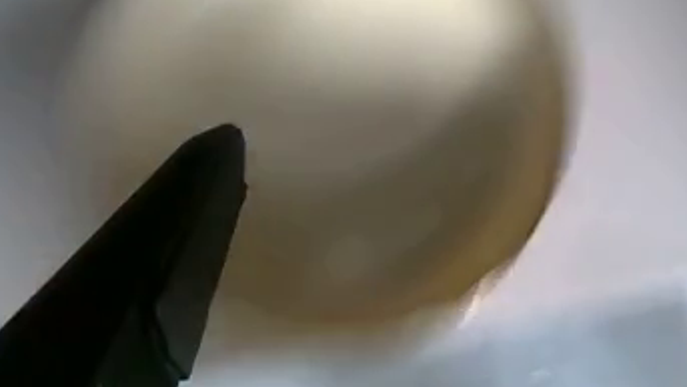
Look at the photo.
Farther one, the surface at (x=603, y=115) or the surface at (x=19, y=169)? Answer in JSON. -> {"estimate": "surface at (x=19, y=169)"}
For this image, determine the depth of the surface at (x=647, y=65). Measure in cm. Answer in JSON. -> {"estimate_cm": 17.5}
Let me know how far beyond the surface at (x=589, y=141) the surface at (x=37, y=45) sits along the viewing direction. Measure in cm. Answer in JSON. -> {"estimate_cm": 4.2}
